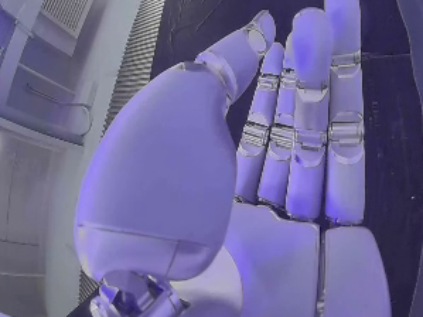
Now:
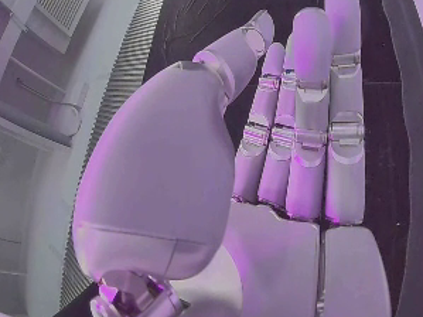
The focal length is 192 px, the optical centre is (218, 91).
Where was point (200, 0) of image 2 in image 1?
out of view
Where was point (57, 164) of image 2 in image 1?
[70, 164]
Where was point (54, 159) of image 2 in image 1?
[67, 159]
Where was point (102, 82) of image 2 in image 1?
[111, 79]
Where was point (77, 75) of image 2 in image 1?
[85, 75]
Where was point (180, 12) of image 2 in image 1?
[184, 2]
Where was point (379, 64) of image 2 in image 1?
[387, 37]
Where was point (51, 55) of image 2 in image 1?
[59, 58]
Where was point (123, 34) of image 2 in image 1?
[129, 30]
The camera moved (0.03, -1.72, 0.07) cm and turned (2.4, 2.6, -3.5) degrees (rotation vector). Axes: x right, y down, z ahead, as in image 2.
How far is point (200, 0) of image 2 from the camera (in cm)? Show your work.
In image 1: out of view, so can't triangulate
Depth by eye: about 112.3 cm
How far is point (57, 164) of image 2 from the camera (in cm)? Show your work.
In image 1: (70, 164)
Lens distortion: too large to triangulate
Depth by eye: about 112.8 cm
